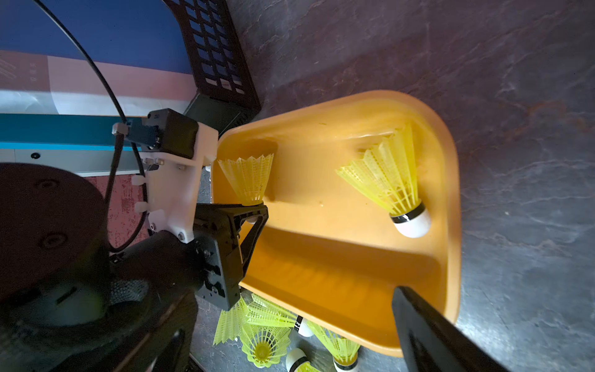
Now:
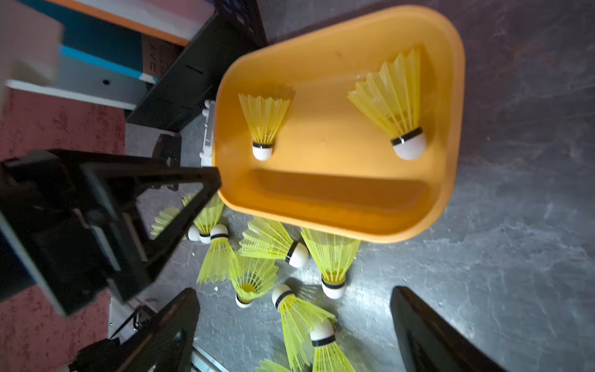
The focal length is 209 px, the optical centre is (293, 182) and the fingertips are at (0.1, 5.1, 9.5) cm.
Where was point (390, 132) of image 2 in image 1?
[388, 210]
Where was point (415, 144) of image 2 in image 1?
[417, 223]
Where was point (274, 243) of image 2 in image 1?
[280, 313]
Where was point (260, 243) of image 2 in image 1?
[266, 314]
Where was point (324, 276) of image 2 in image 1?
[334, 356]
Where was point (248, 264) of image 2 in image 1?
[259, 327]
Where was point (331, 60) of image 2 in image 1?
[317, 127]
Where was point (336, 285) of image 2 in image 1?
[347, 366]
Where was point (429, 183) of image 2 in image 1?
[439, 261]
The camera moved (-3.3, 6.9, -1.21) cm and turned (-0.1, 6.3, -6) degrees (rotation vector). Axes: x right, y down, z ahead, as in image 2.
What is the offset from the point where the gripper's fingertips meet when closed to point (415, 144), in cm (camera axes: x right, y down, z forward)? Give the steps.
Match in image 1: (417, 223)
Lens distortion: small
With the camera's turn undone = (417, 223) rotated by (0.1, -6.3, 6) degrees = (383, 231)
Shift in y = 231 - 144 = 87 px
Pixels from centre = 231 - 182 = 49 px
Depth = (focal length * move down - pixels from centre * move ahead) / shift = (209 * 6.9 - 49 * (-1.21)) / 87 = (1442.1 - (-59.29)) / 87 = 1501.39 / 87 = 17.3 cm
Right of the camera ~ 10.2 cm
Down from the camera ~ -2.9 cm
Offset = (right, down, depth) - fingertips = (10.2, -2.9, 17.3) - (0.1, 5.1, 9.5) = (10.1, -8.0, 7.8) cm
Between the fingers? no
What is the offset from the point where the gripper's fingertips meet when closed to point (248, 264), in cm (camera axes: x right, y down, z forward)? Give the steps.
Match in image 1: (259, 327)
Lens distortion: small
With the camera's turn undone = (259, 327) rotated by (0.1, -6.3, 6) degrees = (219, 325)
Shift in y = 325 - 264 = 61 px
Pixels from centre = 325 - 182 = 143 px
Depth = (focal length * move down - pixels from centre * move ahead) / shift = (209 * 6.9 - 143 * (-1.21)) / 61 = (1442.1 - (-173.03)) / 61 = 1615.13 / 61 = 26.5 cm
Right of the camera ~ -5.8 cm
Down from the camera ~ 9.7 cm
Offset = (right, down, depth) - fingertips = (-5.8, 9.7, 26.5) - (0.1, 5.1, 9.5) = (-5.9, 4.6, 17.0) cm
Between the fingers? no
